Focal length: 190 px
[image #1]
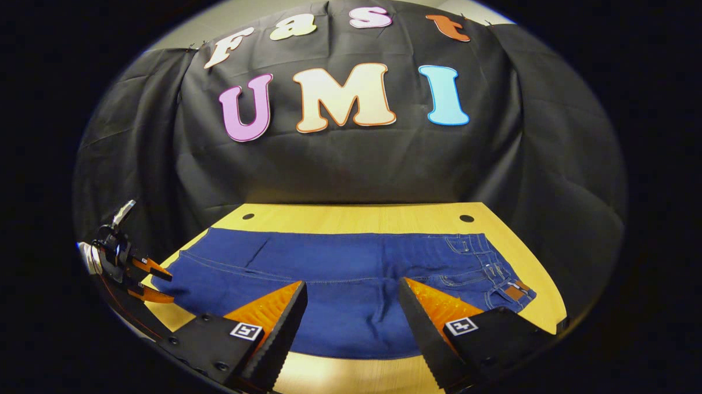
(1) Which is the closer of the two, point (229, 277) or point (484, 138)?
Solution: point (229, 277)
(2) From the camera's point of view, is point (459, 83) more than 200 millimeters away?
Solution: yes
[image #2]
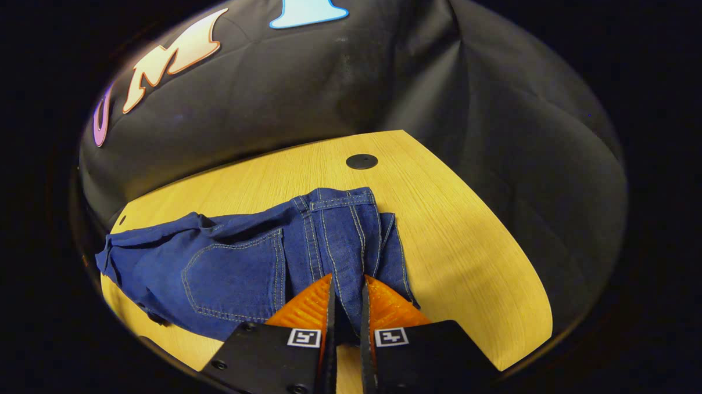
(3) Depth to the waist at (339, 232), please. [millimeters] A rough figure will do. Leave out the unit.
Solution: 162
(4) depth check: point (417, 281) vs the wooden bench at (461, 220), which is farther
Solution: wooden bench at (461, 220)
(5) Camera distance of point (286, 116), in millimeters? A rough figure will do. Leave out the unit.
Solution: 361
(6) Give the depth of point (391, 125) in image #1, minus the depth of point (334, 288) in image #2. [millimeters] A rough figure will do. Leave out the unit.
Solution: 520
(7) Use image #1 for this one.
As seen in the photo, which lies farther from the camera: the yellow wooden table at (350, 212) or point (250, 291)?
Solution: yellow wooden table at (350, 212)
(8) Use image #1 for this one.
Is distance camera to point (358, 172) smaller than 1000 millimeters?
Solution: yes
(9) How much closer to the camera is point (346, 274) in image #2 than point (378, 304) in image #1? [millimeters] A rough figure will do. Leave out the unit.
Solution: 152
